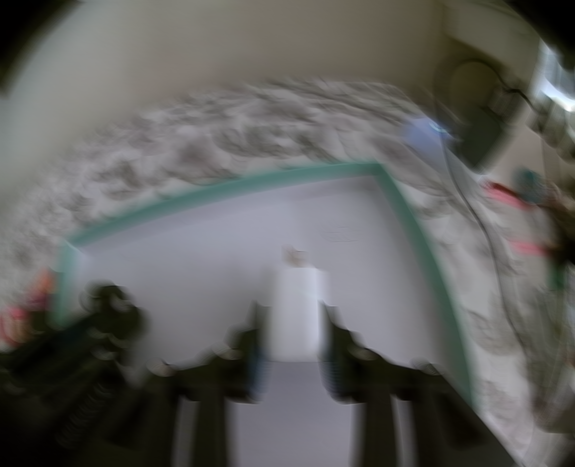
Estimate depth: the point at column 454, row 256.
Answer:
0.150 meters
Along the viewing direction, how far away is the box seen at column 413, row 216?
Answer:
0.133 meters
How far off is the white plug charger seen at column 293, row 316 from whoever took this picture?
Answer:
0.090 meters
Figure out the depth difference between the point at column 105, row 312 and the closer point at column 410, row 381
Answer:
0.039 meters
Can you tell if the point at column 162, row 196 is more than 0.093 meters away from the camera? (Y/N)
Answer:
Y
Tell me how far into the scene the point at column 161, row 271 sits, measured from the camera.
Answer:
0.146 meters
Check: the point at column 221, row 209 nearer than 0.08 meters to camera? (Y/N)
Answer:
N
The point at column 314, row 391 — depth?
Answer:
0.111 meters
